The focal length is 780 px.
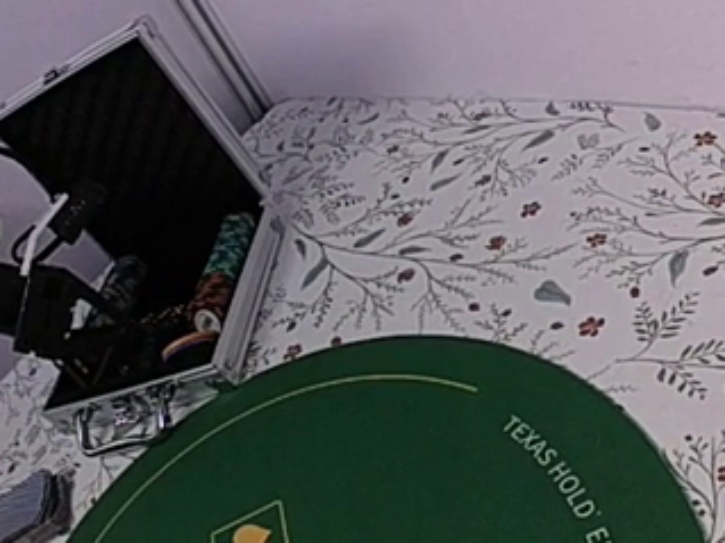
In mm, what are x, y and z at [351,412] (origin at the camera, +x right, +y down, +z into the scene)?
(-8, 94, 511)

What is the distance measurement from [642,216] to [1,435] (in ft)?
2.103

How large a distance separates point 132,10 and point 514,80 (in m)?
0.505

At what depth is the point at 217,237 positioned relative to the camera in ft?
2.456

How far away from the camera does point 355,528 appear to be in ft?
1.428

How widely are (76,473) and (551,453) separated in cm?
41.2

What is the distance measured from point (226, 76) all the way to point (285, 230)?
366 mm

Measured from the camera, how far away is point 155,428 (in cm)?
59.7

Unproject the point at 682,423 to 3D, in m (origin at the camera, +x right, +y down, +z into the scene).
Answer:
(0.169, 0.081, 0.381)

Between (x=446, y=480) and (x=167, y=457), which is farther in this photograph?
(x=167, y=457)

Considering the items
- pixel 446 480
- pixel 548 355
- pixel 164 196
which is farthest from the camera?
pixel 164 196

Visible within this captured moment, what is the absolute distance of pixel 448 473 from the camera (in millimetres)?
434

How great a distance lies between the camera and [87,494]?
58.9 centimetres

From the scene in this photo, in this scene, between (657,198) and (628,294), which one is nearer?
(628,294)

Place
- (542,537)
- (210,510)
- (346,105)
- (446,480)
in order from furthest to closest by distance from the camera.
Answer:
(346,105) → (210,510) → (446,480) → (542,537)

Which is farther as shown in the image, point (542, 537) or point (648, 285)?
point (648, 285)

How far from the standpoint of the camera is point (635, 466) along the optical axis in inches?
14.77

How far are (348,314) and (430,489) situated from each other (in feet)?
0.635

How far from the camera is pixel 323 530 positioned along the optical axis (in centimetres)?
44.5

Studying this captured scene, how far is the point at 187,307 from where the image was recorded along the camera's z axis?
2.250 ft

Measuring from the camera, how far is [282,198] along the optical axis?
2.590 ft

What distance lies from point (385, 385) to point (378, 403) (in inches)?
0.57

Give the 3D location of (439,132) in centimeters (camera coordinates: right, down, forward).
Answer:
(7.3, -13.3, 73.5)
